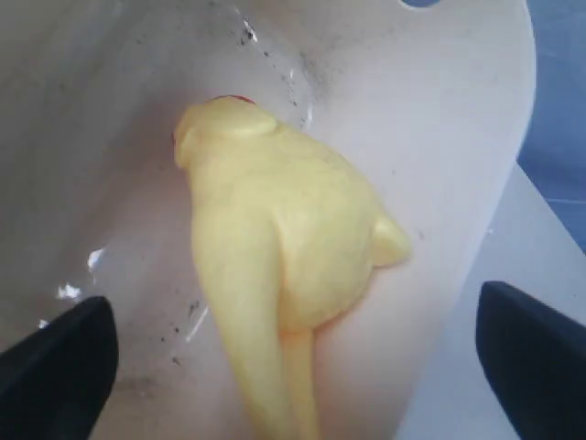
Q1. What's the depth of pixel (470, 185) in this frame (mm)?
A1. Around 197 mm

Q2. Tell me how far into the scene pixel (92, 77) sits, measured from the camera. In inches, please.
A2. Around 9.1 in

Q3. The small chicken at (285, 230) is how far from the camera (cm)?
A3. Around 17.9 cm

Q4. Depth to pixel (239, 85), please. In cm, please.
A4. Around 27.6 cm

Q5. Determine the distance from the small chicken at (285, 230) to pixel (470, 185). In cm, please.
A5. Around 8.4 cm

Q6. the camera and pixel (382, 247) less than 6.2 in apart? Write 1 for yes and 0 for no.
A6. 0

